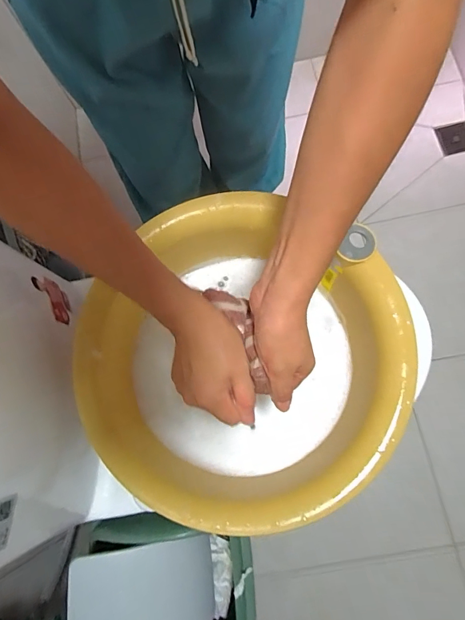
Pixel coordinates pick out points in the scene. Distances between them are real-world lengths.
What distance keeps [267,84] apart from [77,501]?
2.124 ft

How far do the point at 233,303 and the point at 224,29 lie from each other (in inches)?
13.27

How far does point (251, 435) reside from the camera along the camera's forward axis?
459 mm

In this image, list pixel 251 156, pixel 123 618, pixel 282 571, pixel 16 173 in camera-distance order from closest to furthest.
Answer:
pixel 16 173 < pixel 123 618 < pixel 251 156 < pixel 282 571

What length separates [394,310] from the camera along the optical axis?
405 millimetres

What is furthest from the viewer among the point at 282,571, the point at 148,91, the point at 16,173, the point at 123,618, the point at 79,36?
the point at 282,571

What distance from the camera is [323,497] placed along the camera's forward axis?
355 mm

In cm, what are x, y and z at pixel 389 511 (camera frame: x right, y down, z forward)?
(36.5, 46.8, 84.8)

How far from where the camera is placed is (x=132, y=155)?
1.751 ft

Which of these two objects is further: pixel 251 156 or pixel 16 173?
pixel 251 156

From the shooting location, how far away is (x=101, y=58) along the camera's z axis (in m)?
0.423

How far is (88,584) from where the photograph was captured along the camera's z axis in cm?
51.2

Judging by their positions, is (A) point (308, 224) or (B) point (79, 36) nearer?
(A) point (308, 224)

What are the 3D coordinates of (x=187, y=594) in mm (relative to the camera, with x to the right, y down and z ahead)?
(-69, 433, 557)

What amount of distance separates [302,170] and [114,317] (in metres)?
0.287

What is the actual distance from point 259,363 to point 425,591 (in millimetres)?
800

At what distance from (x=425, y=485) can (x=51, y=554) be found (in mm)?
798

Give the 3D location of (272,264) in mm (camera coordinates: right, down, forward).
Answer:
(34, -38, 306)

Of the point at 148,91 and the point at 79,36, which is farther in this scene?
the point at 148,91

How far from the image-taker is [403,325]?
0.398 m

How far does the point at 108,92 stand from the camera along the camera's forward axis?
461mm

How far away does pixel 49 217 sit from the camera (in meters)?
0.272

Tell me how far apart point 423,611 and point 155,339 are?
31.88 inches
